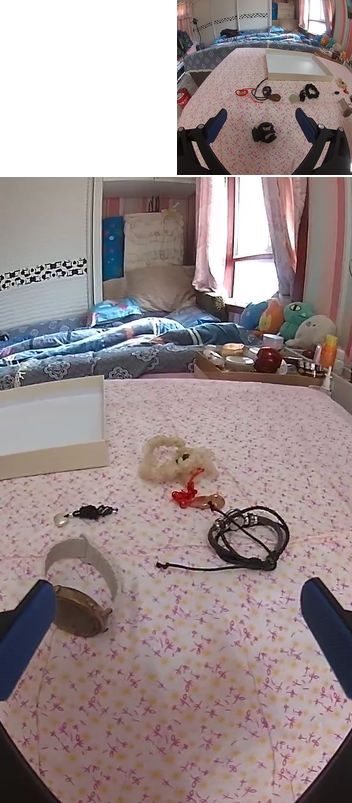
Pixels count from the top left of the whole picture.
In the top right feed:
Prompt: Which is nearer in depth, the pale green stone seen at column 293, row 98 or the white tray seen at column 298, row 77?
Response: pale green stone

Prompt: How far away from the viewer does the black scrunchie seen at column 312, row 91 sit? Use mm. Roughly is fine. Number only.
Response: 277

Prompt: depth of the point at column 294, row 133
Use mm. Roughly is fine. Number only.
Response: 176

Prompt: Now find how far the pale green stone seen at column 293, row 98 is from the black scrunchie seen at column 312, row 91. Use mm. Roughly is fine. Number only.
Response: 94

